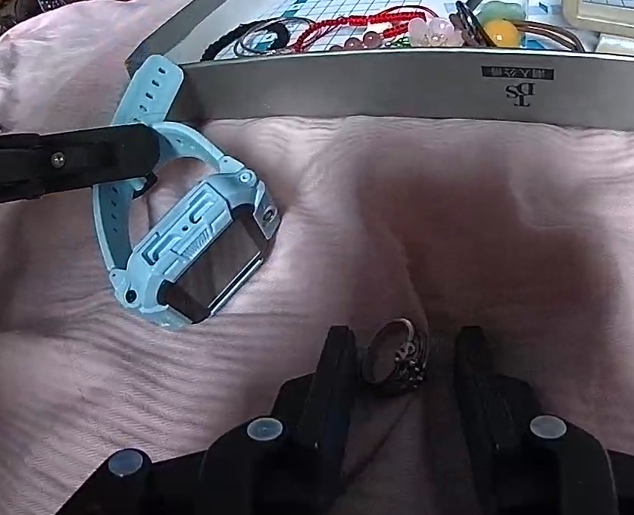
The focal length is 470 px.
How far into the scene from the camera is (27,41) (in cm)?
43.7

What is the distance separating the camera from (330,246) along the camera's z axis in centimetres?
14.7

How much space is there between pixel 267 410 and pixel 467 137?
0.110 meters

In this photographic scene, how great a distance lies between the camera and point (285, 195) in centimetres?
16.6

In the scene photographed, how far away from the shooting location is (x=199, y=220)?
13.1 cm

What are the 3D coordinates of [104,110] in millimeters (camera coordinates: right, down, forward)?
(-131, -83, 250)

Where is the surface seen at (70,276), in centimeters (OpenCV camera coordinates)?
(-10.7, 1.0, 18.0)

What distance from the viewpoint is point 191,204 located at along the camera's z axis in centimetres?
13.2

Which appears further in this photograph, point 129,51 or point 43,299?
point 129,51

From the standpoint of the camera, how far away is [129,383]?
0.443 feet

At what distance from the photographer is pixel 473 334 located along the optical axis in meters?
0.107

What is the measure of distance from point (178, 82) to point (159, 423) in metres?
0.130

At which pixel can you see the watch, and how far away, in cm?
(201,249), 13.1 cm

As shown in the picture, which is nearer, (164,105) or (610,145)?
(610,145)

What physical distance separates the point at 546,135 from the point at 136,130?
0.142 metres

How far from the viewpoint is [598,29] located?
0.149 metres

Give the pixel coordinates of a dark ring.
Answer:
(395, 353)

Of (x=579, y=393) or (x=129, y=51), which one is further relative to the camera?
(x=129, y=51)

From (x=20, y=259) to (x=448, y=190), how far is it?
0.199 m
